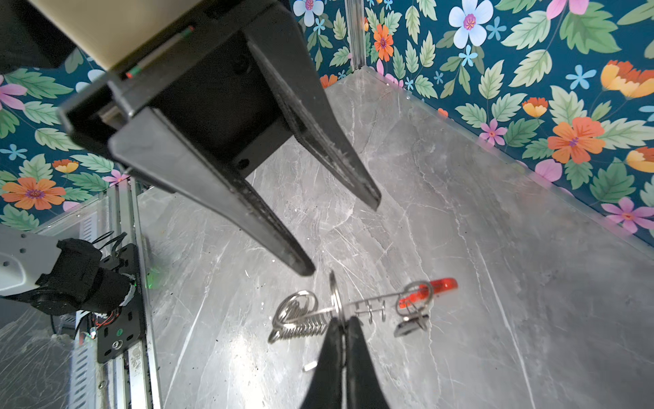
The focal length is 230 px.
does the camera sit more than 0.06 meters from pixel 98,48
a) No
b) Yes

b

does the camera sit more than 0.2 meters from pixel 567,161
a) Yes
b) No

a

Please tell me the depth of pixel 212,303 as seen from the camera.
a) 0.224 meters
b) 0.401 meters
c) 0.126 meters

b

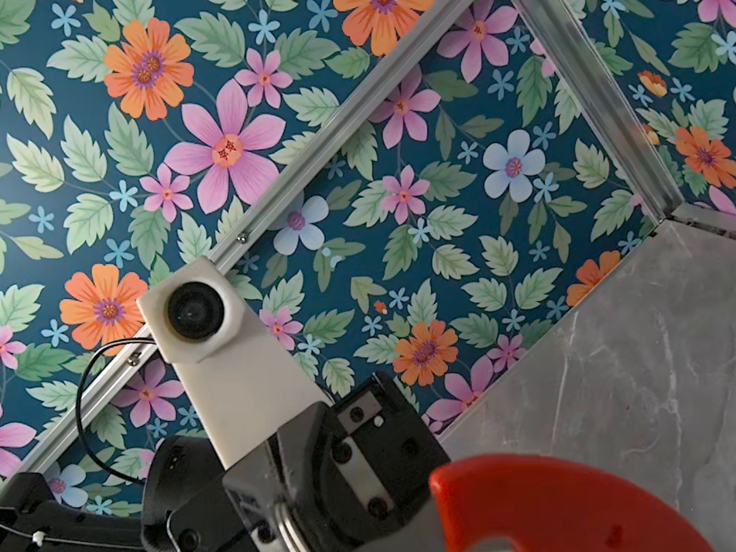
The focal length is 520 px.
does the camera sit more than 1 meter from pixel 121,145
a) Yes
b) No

b

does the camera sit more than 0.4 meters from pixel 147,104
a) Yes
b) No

a

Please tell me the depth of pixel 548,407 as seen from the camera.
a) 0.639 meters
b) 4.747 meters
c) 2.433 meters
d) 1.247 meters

a

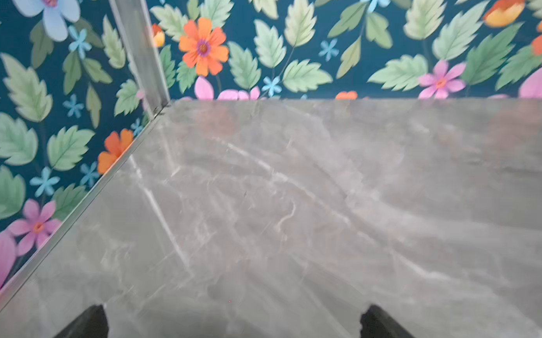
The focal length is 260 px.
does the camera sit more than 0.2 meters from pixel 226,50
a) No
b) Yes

b

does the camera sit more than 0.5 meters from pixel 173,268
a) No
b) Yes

a

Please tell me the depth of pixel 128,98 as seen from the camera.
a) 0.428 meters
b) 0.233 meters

a

